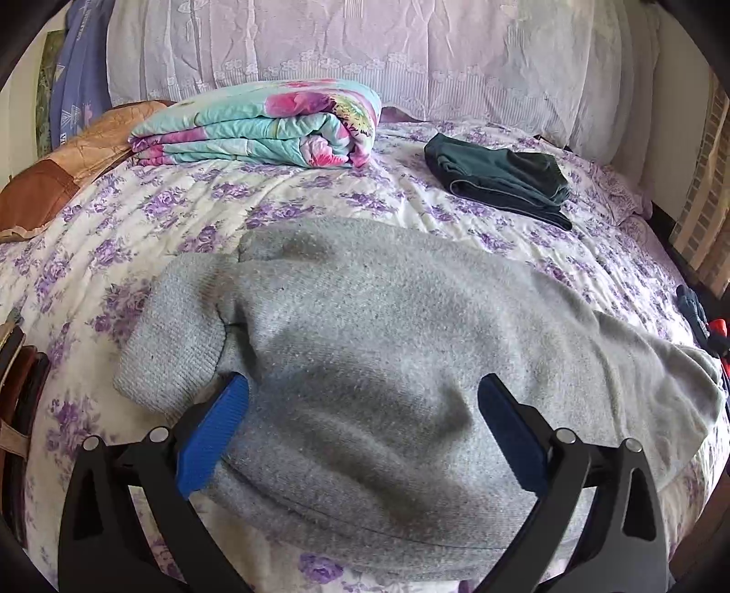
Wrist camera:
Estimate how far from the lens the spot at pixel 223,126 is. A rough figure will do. It's 0.33 m away.
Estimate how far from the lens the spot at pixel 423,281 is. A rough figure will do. It's 0.13 m away.
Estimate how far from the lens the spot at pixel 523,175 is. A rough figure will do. It's 0.42 m away.
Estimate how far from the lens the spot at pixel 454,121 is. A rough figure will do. It's 0.62 m away.
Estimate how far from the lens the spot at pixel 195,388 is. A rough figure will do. It's 0.09 m away.
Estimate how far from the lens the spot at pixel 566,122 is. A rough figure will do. It's 0.53 m away.
